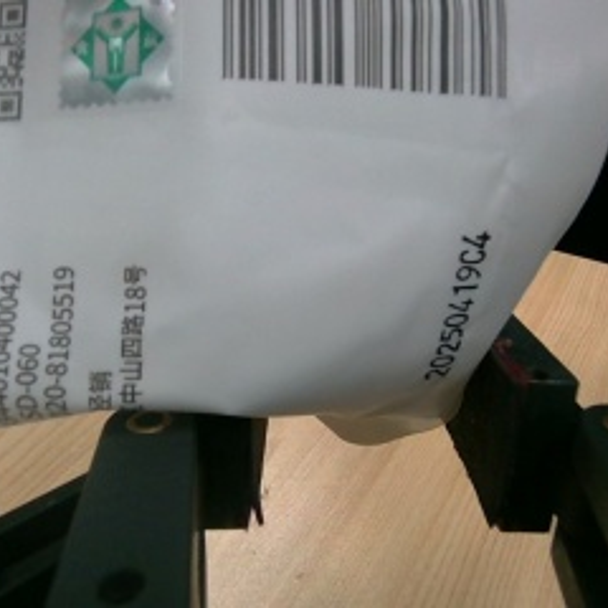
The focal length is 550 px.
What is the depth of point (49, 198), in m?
0.061
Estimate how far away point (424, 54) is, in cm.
6.1
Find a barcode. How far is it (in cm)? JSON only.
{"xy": [396, 44], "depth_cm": 6.1}
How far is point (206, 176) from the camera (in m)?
0.060
